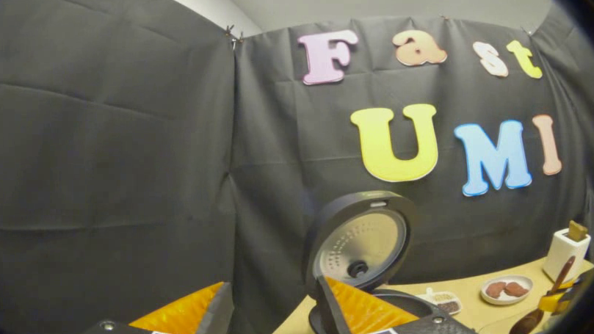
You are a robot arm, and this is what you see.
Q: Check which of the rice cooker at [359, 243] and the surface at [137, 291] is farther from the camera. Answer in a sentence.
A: Of the rice cooker at [359, 243] and the surface at [137, 291], the one farther from the camera is the surface at [137, 291].
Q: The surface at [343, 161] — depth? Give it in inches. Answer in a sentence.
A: The surface at [343, 161] has a depth from the camera of 35 inches.
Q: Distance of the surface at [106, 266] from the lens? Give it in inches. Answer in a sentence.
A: The camera is separated from the surface at [106, 266] by 17 inches.
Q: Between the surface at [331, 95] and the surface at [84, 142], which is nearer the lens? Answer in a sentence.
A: The surface at [84, 142] and the surface at [331, 95] differ in depth, and the closer of them is the surface at [84, 142].
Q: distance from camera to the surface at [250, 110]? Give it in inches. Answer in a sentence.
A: The surface at [250, 110] sits 41 inches from the camera.
